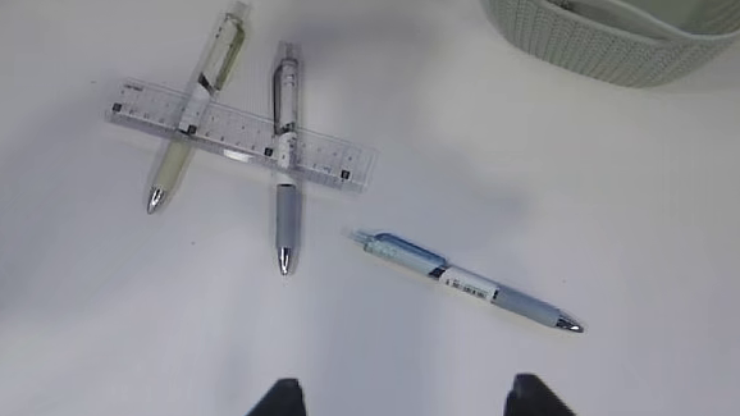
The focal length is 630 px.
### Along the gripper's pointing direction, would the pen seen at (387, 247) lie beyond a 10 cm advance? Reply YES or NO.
YES

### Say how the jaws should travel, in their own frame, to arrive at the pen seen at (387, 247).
left by 0.3 cm / down by 7.4 cm / forward by 24.7 cm

